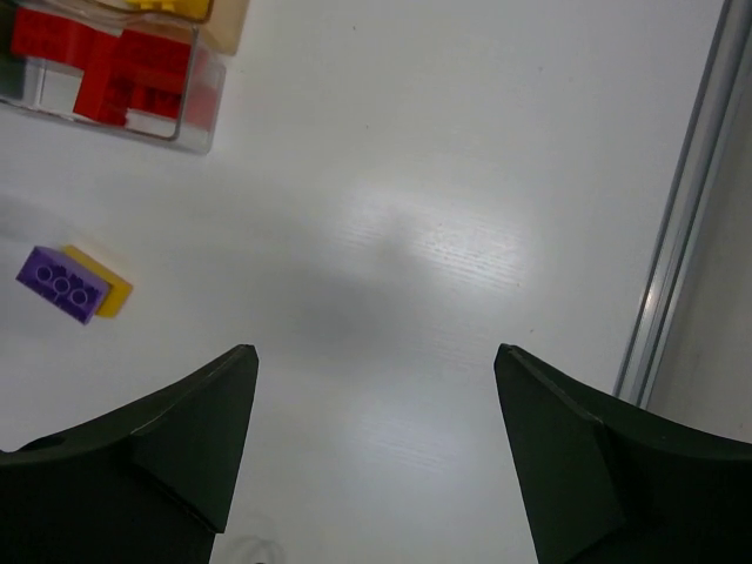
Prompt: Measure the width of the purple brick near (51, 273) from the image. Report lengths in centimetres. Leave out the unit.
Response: 3.6

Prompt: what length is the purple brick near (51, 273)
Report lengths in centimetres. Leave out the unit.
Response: 6.7

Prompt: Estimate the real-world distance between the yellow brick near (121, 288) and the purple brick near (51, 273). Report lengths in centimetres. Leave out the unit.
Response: 5.0

